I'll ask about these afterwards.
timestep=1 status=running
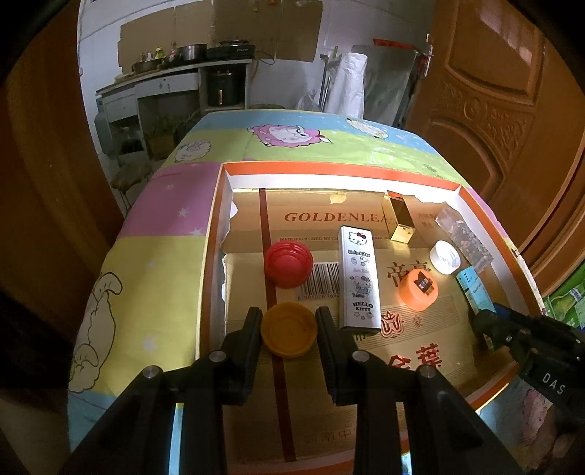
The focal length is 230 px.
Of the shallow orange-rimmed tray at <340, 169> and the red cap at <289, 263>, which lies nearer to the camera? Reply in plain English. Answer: The nearer one is the red cap.
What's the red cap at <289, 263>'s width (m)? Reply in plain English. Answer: It measures about 0.031 m.
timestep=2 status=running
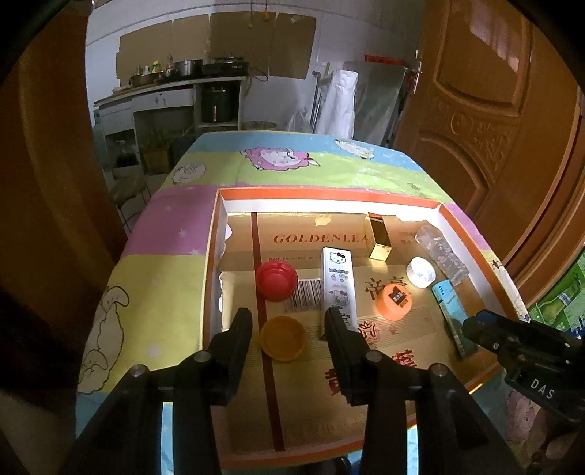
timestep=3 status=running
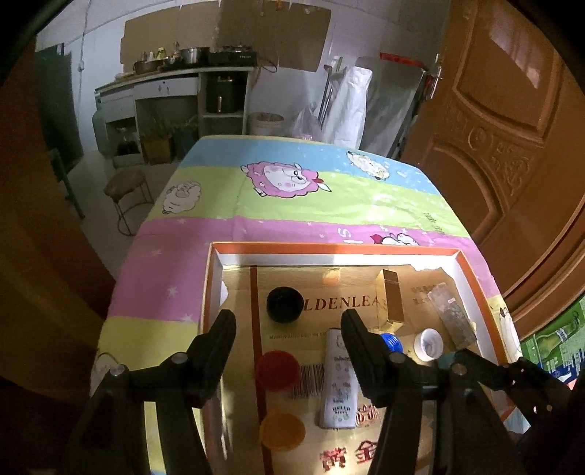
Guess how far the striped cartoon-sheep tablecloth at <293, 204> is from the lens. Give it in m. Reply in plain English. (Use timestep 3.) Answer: 0.285 m, roughly.
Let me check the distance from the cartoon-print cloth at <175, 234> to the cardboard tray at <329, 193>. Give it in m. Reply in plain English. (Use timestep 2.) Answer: That's roughly 0.169 m.
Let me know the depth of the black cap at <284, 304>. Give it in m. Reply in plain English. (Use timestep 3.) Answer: 0.177 m or so.
